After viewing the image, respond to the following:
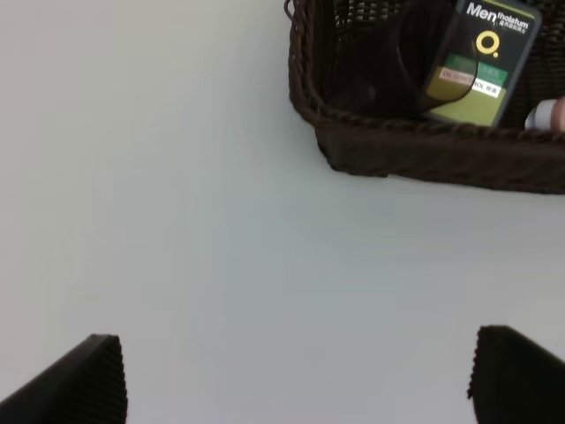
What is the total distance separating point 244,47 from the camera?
1.531ft

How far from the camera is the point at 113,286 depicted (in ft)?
1.27

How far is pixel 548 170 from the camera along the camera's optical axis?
37.8 centimetres

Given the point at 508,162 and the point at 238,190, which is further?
the point at 238,190

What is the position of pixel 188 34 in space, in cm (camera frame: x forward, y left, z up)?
(46.9, 8.5, 15.7)

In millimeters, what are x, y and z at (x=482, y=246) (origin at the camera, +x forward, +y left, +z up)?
(412, -150, -23)

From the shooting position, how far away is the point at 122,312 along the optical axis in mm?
380

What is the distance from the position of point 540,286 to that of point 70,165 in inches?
14.53

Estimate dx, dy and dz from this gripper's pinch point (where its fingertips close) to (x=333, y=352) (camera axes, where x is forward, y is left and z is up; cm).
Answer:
(25.4, -3.0, -6.6)

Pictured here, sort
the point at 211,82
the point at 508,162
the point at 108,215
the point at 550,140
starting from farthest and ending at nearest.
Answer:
the point at 211,82 > the point at 108,215 > the point at 508,162 > the point at 550,140

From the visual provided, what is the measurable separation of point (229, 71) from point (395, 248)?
0.20m

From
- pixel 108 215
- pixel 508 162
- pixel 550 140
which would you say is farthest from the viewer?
pixel 108 215

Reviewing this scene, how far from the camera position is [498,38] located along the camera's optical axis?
395 millimetres

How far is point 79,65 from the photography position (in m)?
0.45

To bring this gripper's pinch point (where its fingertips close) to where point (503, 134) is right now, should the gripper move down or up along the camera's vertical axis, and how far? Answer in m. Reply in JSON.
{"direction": "up", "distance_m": 0.079}

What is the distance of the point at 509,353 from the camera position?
10.5 cm

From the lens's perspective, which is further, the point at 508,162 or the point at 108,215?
the point at 108,215

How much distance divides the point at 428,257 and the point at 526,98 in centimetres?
16.9

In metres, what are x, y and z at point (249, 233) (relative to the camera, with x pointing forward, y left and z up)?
(0.406, 0.028, -0.013)

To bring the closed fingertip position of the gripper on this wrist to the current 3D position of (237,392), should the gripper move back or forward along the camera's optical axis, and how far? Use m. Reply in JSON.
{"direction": "forward", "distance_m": 0.241}

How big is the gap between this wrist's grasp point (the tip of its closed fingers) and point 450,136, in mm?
236

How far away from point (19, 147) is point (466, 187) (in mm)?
353

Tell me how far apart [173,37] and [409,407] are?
0.35 meters

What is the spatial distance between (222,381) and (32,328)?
0.14 meters

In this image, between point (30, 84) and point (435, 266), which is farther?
point (30, 84)

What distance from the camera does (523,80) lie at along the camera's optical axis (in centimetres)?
46.2

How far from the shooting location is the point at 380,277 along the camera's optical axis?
39.9 centimetres
